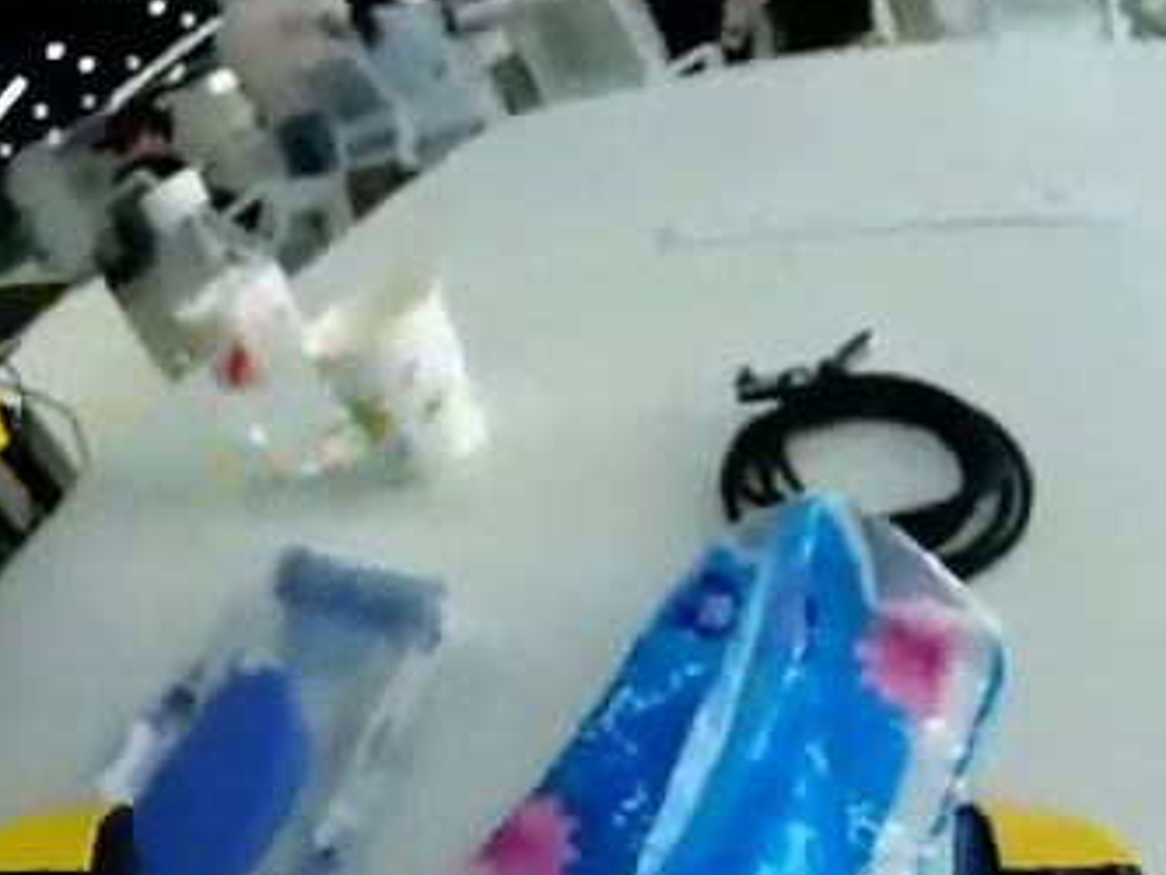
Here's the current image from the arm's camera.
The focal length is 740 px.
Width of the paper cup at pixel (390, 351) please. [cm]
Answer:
The paper cup at pixel (390, 351): about 5.5 centimeters.
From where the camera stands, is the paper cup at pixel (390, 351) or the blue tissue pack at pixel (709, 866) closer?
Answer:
That would be the blue tissue pack.
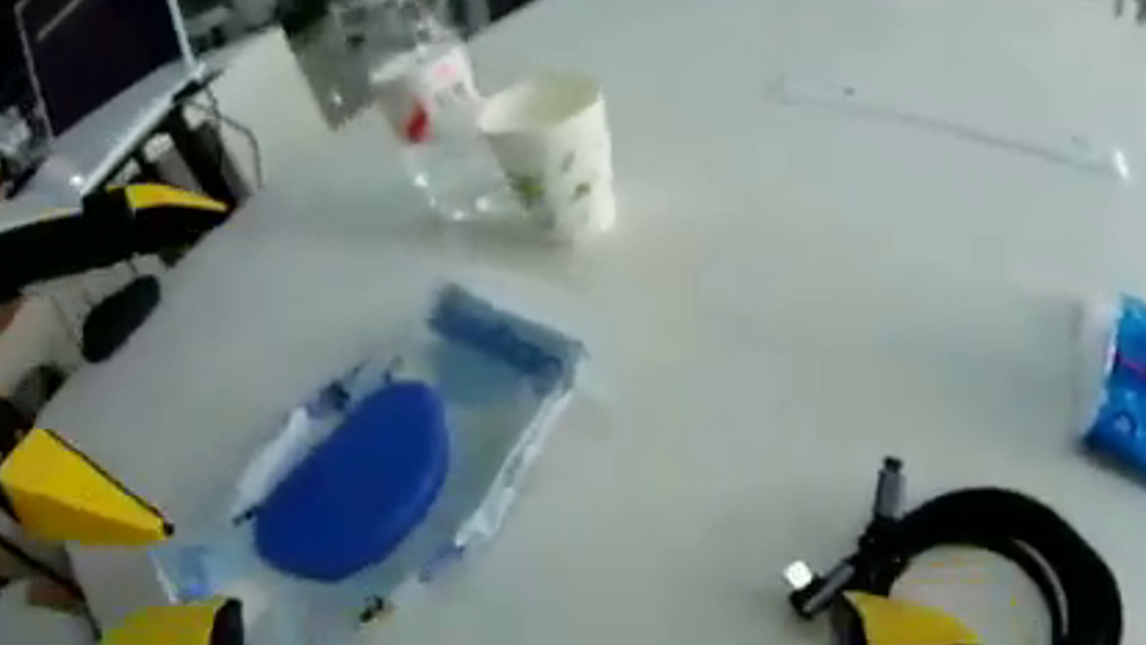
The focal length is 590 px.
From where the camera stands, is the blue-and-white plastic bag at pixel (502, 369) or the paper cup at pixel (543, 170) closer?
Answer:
That would be the blue-and-white plastic bag.
